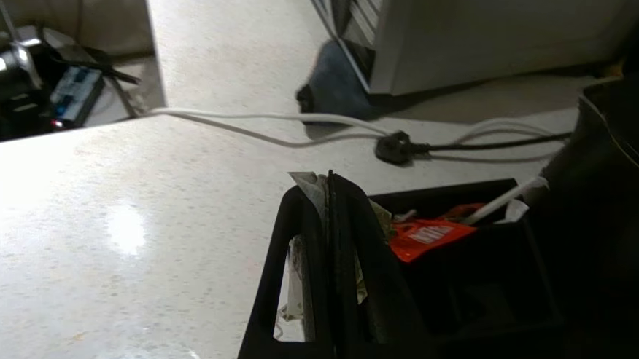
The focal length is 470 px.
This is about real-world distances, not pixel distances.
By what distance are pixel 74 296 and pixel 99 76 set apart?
3.868 feet

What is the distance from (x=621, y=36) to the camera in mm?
588

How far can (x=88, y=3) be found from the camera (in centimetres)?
150.9

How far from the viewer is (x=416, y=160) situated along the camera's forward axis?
0.534 m

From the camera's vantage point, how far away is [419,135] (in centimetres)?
55.4

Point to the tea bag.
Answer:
(314, 191)

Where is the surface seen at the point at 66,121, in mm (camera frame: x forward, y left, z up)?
(1291, 715, 163)

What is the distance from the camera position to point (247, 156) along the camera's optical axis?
0.502m

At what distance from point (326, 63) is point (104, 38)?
1.362 m

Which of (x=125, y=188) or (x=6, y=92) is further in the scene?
(x=6, y=92)

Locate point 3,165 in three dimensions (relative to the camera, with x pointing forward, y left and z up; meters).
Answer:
(0.480, 0.338, 0.015)

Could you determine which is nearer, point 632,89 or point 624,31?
point 632,89

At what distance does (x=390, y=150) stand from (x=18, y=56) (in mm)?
1093

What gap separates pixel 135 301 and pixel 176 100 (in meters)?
0.257

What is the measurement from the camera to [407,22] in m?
0.464

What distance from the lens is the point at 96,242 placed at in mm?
429

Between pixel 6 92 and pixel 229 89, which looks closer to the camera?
pixel 229 89

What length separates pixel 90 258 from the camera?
0.418 meters
